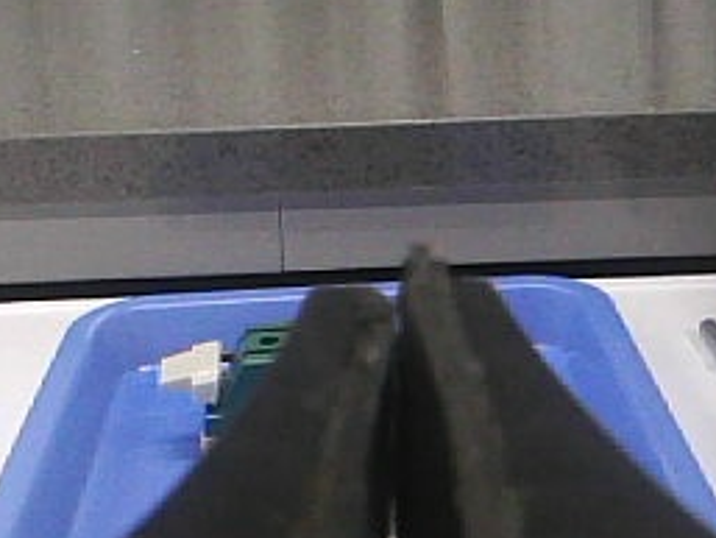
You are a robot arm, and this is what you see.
### How far is point (x=18, y=327) from where the picture was taken (m)?
0.747

### what is distance of point (x=162, y=213) to the camera
Answer in m.
0.765

### I want to know how far point (x=6, y=480) is from the camera. Answer in m.
0.540

### Is point (x=469, y=425) at less than 0.13 m from the camera? True or false?
true

